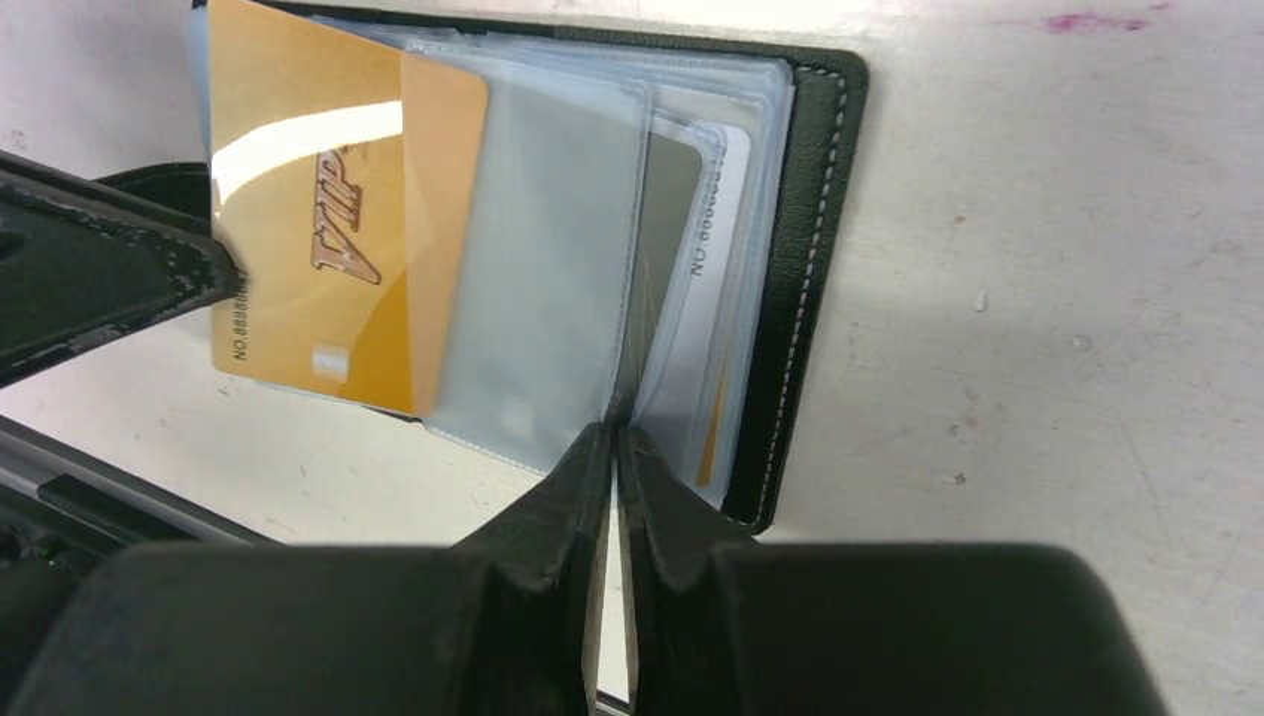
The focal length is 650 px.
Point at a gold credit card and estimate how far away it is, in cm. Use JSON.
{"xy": [349, 118], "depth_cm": 12.9}
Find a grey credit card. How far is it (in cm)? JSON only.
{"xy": [672, 160], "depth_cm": 11.9}
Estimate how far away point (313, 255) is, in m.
0.143
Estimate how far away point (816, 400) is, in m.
0.135
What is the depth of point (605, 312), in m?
0.135
